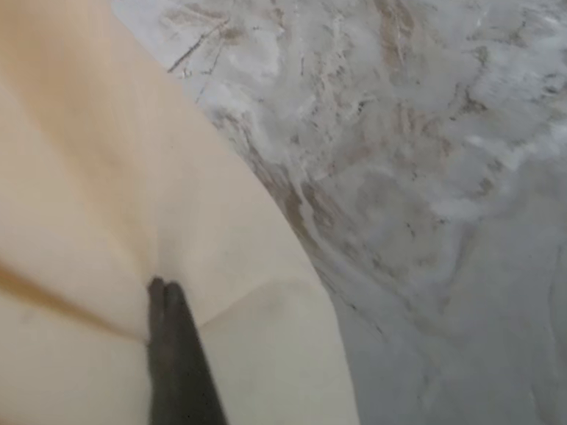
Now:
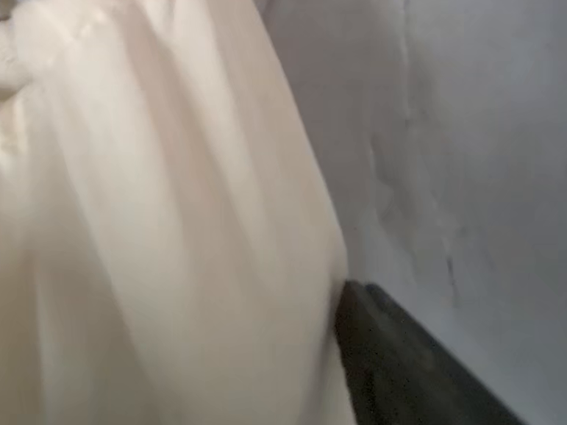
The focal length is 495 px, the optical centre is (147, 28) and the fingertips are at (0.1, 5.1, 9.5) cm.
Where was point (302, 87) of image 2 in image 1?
[479, 330]
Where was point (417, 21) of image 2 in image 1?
[558, 314]
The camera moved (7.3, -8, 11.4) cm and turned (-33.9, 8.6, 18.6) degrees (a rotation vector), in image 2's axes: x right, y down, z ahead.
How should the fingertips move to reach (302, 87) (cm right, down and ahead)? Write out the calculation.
Same point in image 1: (479, 330)
Lens distortion: small, but non-square pixels can throw off triangulation
Estimated depth ≈ 13.5 cm
Right of the camera = (x − centre x) × depth / focal length = (302 − 147) × 13.5 / 495 = 4.2 cm
Down from the camera = (y − centre y) × depth / focal length = (87 − 28) × 13.5 / 495 = 1.6 cm
From the fingertips = (right, down, depth) − fingertips = (4.2, 1.6, 13.5) − (0.1, 5.1, 9.5) = (4.1, -3.5, 4.0) cm
Between the fingers? no
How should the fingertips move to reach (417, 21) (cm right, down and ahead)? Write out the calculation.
Same point in image 1: (558, 314)
Lens distortion: small, but non-square pixels can throw off triangulation
Estimated depth ≈ 13.4 cm
Right of the camera = (x − centre x) × depth / focal length = (417 − 147) × 13.4 / 495 = 7.3 cm
Down from the camera = (y − centre y) × depth / focal length = (21 − 28) × 13.4 / 495 = -0.2 cm
From the fingertips = (right, down, depth) − fingertips = (7.3, -0.2, 13.4) − (0.1, 5.1, 9.5) = (7.2, -5.3, 3.9) cm
Between the fingers? no
